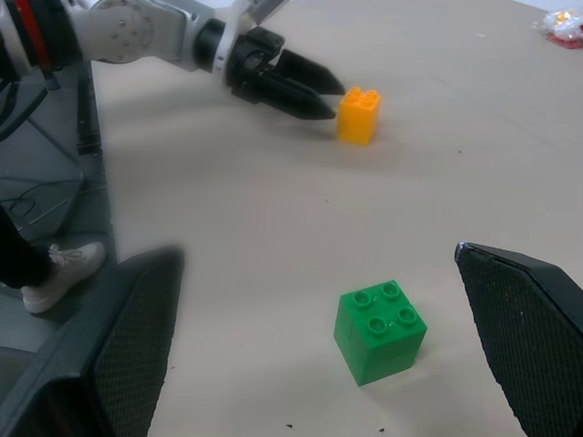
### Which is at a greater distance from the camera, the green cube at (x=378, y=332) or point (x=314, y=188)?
point (x=314, y=188)

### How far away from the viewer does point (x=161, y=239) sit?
10.5 inches

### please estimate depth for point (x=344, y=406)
7.3 inches

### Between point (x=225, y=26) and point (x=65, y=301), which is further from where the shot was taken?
point (x=65, y=301)

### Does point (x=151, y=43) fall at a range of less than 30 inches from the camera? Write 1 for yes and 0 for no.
1

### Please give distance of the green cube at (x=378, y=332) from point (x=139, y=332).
5.0 inches

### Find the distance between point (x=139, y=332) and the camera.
2.8 inches

